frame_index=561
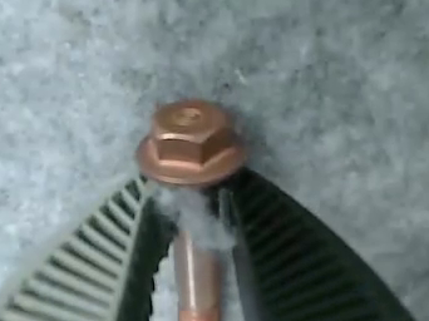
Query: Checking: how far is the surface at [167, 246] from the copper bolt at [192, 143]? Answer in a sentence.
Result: A string stretched from the surface at [167, 246] to the copper bolt at [192, 143] would measure 2.9 centimeters.
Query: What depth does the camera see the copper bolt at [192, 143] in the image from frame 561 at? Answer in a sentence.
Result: From the lens, the copper bolt at [192, 143] in the image from frame 561 is about 9.9 centimeters away.
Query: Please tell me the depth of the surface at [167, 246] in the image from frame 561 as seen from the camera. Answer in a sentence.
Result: The picture puts the surface at [167, 246] in the image from frame 561 at a depth of 11.9 centimeters.
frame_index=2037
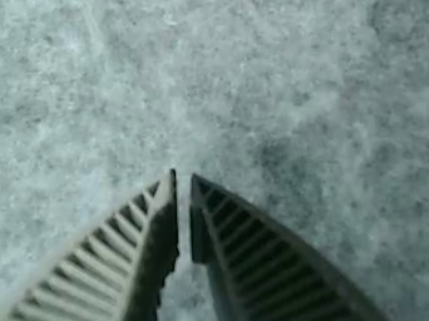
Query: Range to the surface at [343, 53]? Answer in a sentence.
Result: As far as I can tell, the surface at [343, 53] is 14.4 centimeters from the camera.
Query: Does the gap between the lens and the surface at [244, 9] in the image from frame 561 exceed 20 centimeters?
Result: No.
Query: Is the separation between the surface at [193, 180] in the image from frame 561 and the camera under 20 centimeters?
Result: Yes.
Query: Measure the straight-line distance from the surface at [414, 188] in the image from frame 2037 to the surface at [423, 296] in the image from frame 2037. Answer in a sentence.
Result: The distance of the surface at [414, 188] in the image from frame 2037 from the surface at [423, 296] in the image from frame 2037 is about 2.5 centimeters.
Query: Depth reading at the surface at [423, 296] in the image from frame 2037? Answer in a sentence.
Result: As far as I can tell, the surface at [423, 296] in the image from frame 2037 is 13.6 centimeters from the camera.
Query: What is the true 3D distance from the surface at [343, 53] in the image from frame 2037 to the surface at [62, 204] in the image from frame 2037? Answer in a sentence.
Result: The straight-line distance between the surface at [343, 53] in the image from frame 2037 and the surface at [62, 204] in the image from frame 2037 is 8.3 centimeters.
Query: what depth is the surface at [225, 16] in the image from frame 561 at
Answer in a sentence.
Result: The picture puts the surface at [225, 16] in the image from frame 561 at a depth of 10.1 centimeters.
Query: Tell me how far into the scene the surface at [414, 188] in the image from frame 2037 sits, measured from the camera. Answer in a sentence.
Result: From where the picture was taken, the surface at [414, 188] in the image from frame 2037 is about 13.8 centimeters away.
